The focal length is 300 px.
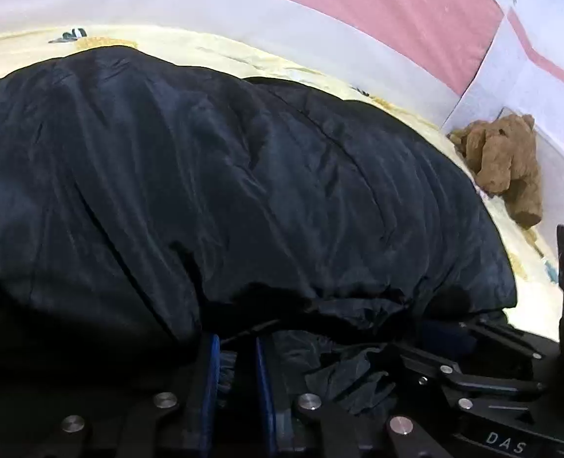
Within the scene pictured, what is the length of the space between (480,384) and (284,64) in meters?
0.71

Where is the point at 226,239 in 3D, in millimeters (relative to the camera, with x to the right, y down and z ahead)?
(-22, 4, 119)

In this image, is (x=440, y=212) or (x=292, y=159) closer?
(x=292, y=159)

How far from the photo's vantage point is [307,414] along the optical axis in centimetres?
6.6

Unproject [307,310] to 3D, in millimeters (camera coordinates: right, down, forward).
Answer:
(12, 35, 128)

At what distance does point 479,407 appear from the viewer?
0.306 feet

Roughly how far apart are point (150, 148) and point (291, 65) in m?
0.66

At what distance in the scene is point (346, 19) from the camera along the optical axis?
619 millimetres

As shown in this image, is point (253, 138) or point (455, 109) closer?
point (253, 138)

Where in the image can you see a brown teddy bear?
(502, 167)

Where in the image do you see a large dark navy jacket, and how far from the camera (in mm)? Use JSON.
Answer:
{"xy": [193, 177], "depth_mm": 117}

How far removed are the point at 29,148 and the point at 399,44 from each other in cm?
92.3

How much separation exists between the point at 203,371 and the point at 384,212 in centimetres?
12.2

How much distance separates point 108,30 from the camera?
0.43 meters

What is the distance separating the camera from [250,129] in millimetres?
134

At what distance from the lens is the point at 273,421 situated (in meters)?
0.06

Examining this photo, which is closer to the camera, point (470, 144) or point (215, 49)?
point (215, 49)

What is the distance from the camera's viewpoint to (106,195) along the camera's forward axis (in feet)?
0.32

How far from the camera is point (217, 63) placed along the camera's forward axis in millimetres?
480
